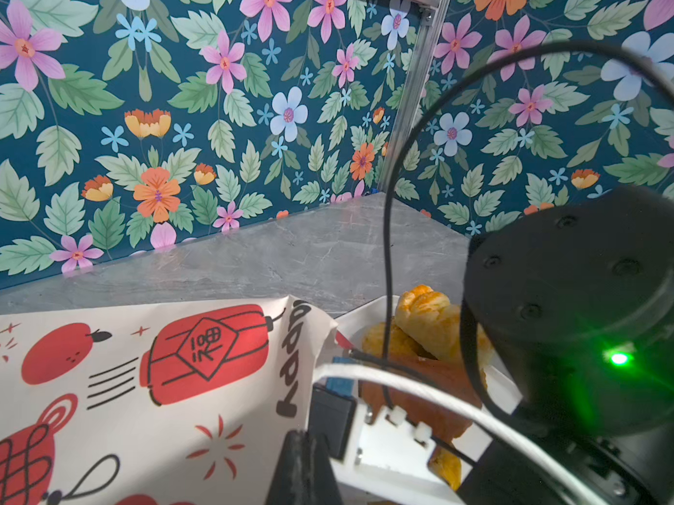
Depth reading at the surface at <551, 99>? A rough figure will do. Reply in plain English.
644 mm.
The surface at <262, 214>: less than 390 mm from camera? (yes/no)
No.
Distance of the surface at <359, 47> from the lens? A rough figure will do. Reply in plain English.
Somewhere near 648 mm.
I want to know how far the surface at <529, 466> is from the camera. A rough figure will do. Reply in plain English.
I'd estimate 139 mm.
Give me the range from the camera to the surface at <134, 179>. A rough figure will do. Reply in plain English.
It's about 450 mm away.
